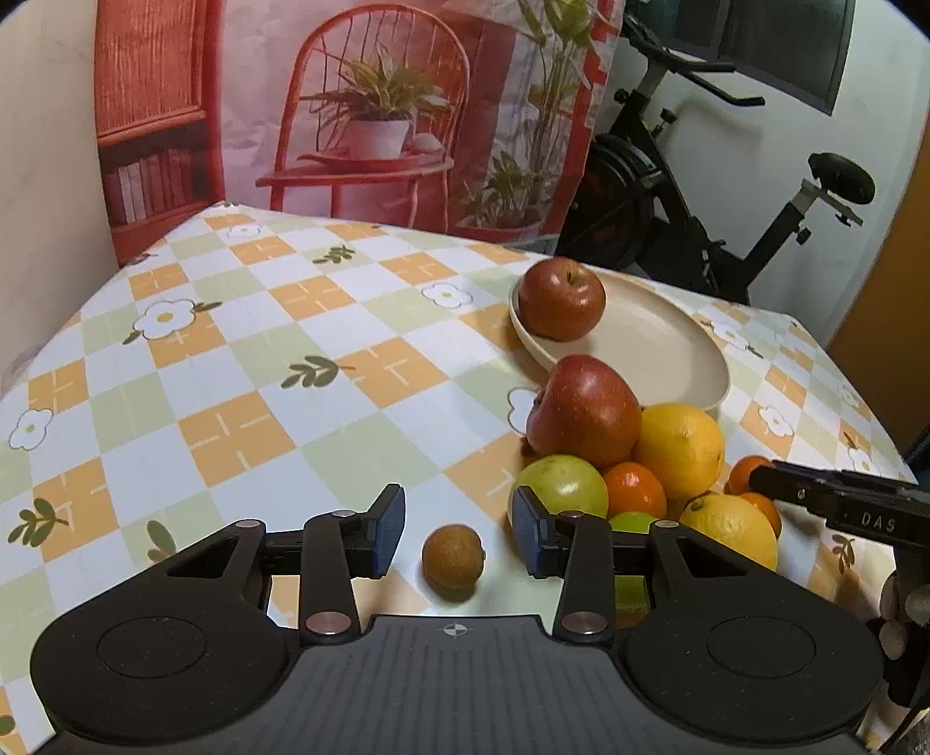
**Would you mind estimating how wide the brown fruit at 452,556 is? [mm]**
27

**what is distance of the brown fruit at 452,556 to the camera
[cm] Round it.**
17

